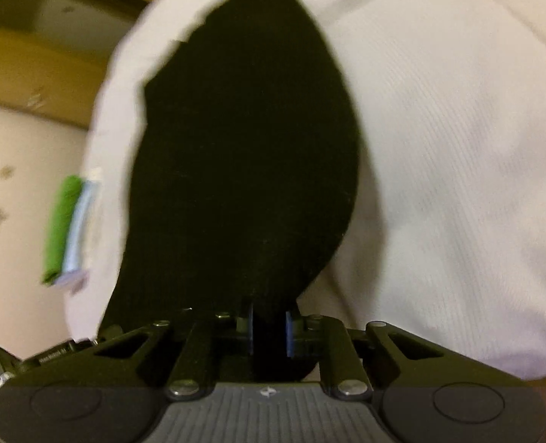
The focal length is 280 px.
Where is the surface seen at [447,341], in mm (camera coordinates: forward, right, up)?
(123, 97, -64)

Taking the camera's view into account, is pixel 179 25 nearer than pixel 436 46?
No

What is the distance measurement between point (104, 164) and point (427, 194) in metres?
0.68

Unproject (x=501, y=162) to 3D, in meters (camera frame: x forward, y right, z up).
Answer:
(0.121, 0.131, 0.037)

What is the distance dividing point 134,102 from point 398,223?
59.4cm

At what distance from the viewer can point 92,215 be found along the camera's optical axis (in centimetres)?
60.5

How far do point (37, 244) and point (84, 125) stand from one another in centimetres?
82.2

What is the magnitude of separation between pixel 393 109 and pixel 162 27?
0.68 meters

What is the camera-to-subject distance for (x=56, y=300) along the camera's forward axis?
124.9 centimetres

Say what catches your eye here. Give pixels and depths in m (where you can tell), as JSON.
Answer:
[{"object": "black cloth", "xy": [245, 166]}, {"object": "sheet", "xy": [461, 154], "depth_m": 0.138}]

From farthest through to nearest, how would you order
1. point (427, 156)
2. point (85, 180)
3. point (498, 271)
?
1. point (85, 180)
2. point (427, 156)
3. point (498, 271)

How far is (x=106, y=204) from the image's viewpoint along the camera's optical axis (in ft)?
1.75

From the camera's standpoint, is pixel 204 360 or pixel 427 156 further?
pixel 427 156

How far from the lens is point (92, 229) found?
59.1cm

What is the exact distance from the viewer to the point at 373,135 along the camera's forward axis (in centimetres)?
17.8

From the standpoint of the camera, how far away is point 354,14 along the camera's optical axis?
21.8 cm

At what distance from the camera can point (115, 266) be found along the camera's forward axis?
1.445 ft

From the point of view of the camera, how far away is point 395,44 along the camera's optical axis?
0.19 m
